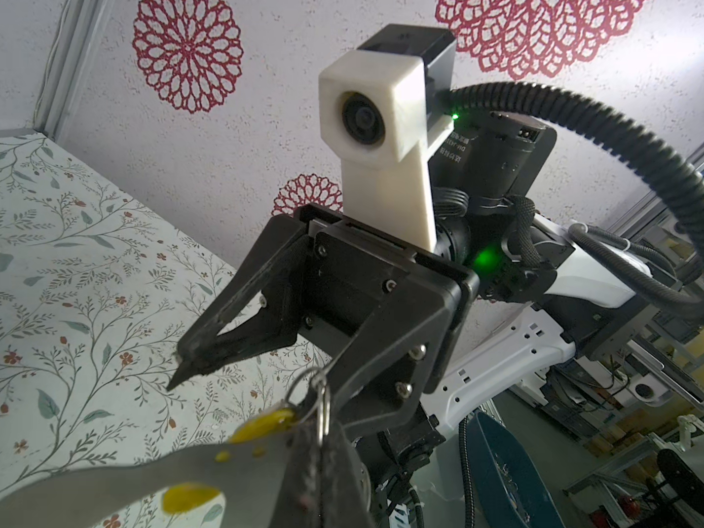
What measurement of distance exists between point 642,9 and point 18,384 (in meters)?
0.967

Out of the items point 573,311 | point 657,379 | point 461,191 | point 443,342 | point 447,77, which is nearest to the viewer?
point 447,77

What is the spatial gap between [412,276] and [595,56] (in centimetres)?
67.8

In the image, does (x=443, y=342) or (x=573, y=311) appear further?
(x=573, y=311)

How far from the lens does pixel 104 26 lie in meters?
0.552

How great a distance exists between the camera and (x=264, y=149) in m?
0.645

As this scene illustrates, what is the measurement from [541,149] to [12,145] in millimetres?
742

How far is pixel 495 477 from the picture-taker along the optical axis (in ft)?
2.149

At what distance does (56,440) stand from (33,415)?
3.3cm

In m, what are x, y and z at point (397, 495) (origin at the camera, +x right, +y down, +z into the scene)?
(0.064, 0.321, 0.516)

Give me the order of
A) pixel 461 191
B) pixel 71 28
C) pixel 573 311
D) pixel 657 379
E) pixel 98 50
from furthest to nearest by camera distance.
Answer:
1. pixel 657 379
2. pixel 98 50
3. pixel 71 28
4. pixel 573 311
5. pixel 461 191

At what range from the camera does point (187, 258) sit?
1.936ft

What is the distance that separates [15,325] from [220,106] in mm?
465

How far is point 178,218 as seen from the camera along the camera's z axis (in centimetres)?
69.7

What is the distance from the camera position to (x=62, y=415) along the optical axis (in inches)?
11.96

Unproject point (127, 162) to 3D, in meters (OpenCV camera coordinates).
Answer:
(-0.475, -0.201, 0.648)

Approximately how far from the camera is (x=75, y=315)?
379 millimetres

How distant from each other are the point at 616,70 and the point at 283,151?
1.963ft

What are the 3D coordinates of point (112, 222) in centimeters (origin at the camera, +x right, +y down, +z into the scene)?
(-40.9, -6.6, 52.4)

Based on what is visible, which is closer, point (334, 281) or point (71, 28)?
point (334, 281)

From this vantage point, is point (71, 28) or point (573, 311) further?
point (71, 28)

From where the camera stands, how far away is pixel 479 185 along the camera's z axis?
0.200 m

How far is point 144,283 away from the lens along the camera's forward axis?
482 mm
